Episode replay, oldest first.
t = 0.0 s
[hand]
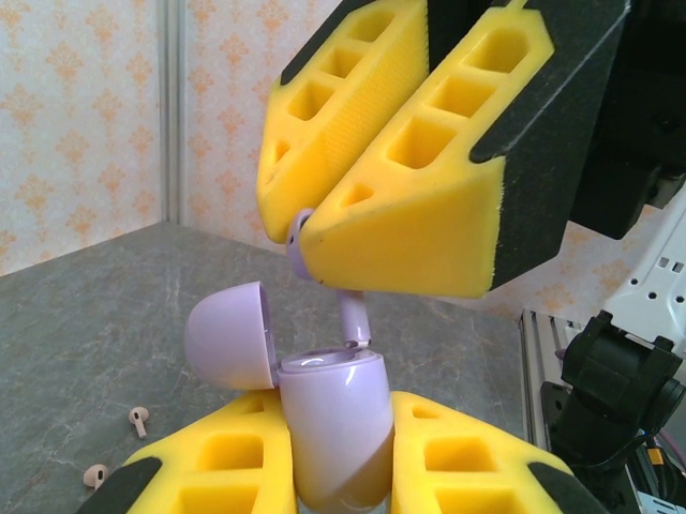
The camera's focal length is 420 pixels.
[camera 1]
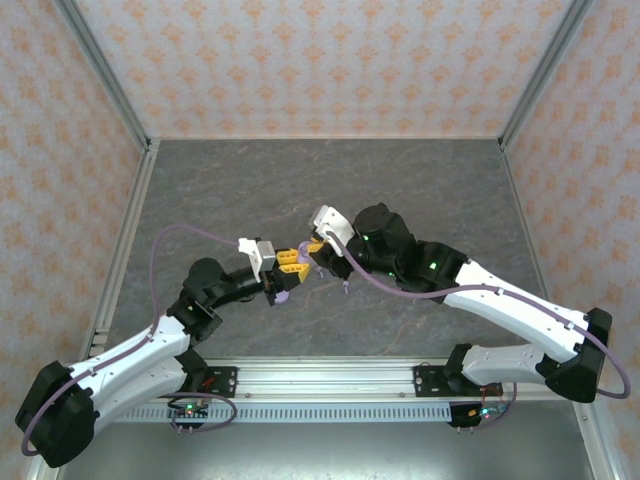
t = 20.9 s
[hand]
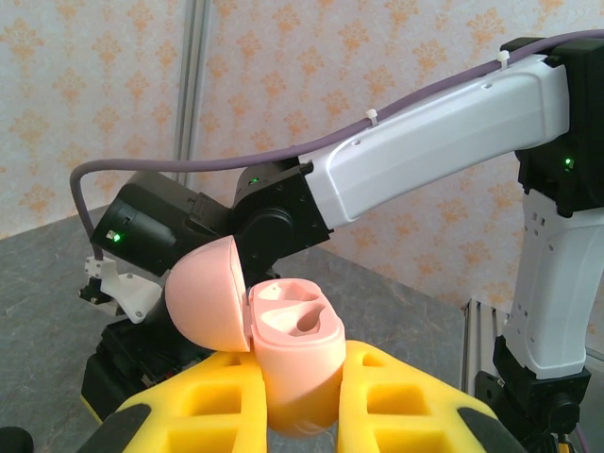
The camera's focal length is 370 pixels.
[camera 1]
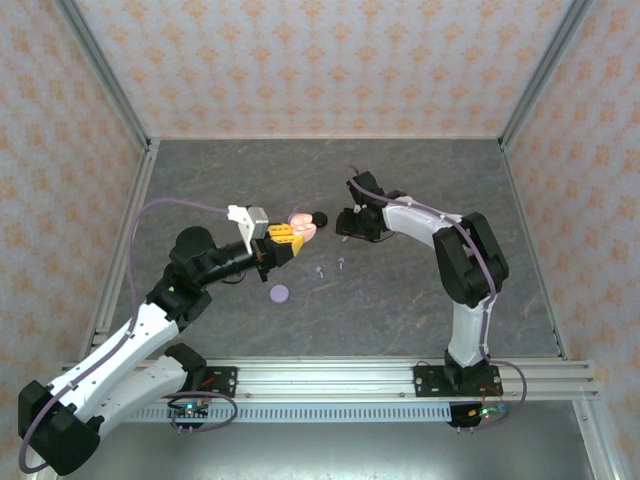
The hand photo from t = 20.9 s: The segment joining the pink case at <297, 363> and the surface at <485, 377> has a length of 57.1 centimetres.
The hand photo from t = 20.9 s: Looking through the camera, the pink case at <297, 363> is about 7.2 centimetres away.
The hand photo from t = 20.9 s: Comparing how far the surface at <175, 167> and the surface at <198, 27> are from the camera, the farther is the surface at <198, 27>.
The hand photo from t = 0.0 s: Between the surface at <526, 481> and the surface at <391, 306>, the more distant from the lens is the surface at <391, 306>.
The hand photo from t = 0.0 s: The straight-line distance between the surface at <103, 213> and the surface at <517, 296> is 74.6 centimetres.
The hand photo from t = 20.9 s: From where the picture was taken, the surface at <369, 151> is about 24.9 centimetres away.
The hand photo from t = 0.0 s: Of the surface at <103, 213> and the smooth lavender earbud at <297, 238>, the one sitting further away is the surface at <103, 213>.
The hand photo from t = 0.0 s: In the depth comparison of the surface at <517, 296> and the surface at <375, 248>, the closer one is the surface at <375, 248>.
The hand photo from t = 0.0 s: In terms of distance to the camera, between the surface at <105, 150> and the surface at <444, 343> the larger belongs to the surface at <105, 150>.
